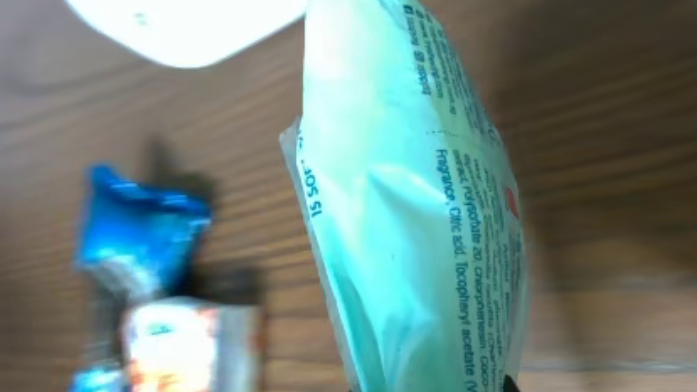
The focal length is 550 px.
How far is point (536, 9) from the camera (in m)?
0.182
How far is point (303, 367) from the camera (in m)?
0.218
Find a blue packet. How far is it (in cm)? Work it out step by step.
Position in the image: (148, 221)
Endpoints: (86, 221), (189, 257)
Size in the image = √((189 - 86)² + (257 - 221)²) = 109 px
True size ≈ 4.6 cm
Depth = focal length · true size / size in the image = 550 · 4.6 / 109 = 23.2 cm
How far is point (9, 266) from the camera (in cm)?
32.9
